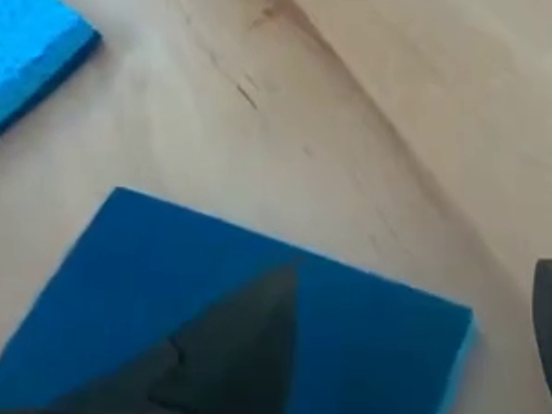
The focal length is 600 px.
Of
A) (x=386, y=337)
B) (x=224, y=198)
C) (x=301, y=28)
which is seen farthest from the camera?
(x=301, y=28)

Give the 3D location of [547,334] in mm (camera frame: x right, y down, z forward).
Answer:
(45, 21, 94)

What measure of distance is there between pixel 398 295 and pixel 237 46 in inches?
4.39

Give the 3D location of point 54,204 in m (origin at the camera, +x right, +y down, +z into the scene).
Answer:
(-0.067, -0.001, 0.195)

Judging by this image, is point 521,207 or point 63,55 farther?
point 63,55

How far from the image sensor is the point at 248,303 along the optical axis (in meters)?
0.087

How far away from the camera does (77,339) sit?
5.99 inches

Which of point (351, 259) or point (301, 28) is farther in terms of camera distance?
point (301, 28)

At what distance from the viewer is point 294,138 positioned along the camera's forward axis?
0.176 metres

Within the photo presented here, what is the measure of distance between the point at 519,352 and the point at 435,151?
5.8 cm

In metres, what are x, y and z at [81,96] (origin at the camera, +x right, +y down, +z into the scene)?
(-0.066, -0.038, 0.215)

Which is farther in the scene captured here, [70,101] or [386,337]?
[70,101]

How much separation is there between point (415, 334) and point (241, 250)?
0.047 m

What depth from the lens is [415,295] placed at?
12.8cm

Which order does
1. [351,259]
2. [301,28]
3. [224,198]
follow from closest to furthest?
[351,259]
[224,198]
[301,28]

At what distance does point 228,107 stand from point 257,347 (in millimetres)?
124

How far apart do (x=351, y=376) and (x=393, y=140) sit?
69 millimetres

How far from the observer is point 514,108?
0.155 meters

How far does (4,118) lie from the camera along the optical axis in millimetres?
216

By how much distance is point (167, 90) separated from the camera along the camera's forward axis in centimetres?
20.3

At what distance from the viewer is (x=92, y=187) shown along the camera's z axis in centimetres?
19.3

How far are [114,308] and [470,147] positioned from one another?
0.327 feet

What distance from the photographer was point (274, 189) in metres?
0.169
